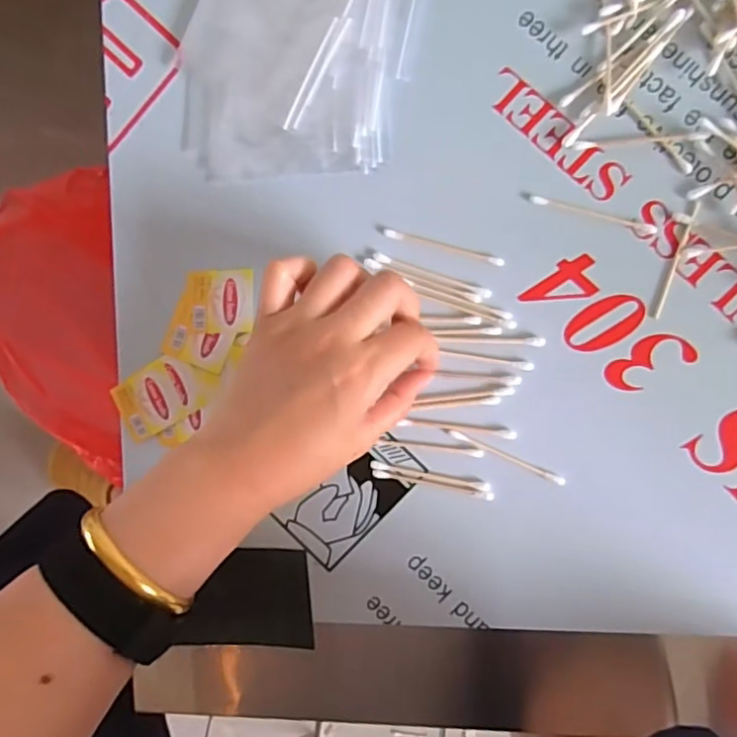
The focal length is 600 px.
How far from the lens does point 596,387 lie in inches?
13.50

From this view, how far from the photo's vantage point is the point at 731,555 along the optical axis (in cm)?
32.8

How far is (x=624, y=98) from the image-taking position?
1.115 ft

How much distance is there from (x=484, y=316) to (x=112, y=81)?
0.922 feet

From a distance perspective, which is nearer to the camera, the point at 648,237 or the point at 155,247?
the point at 648,237

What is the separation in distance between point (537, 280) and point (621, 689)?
261mm

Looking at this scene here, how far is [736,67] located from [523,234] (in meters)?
0.144

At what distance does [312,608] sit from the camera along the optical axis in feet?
1.231

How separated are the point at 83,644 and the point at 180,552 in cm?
5.1

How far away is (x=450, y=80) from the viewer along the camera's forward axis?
0.357 m

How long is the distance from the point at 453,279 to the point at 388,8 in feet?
0.533

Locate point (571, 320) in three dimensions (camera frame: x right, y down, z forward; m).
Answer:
(0.118, -0.028, 0.346)

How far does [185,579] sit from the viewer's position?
0.282 meters

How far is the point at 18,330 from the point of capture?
0.648 metres

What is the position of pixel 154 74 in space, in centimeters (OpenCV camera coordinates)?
(-13.5, -18.6, 39.5)

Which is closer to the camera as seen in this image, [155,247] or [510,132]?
[510,132]

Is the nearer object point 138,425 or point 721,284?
point 721,284

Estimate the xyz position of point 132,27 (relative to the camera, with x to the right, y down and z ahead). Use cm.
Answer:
(-14.9, -21.5, 39.5)

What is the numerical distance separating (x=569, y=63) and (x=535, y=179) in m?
0.068

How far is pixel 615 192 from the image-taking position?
1.120 ft

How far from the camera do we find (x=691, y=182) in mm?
333
